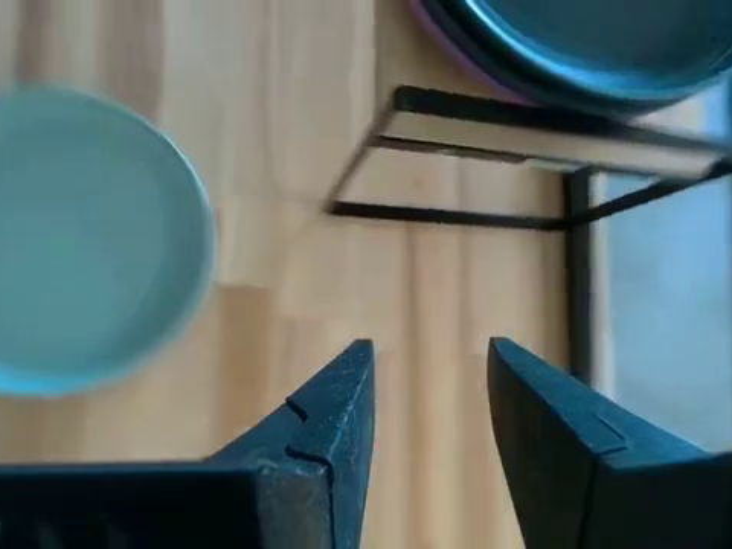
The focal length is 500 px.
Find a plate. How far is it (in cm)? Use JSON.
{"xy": [52, 218], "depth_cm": 31.2}
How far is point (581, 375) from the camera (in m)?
0.406
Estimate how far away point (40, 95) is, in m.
0.302
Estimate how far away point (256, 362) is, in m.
0.342
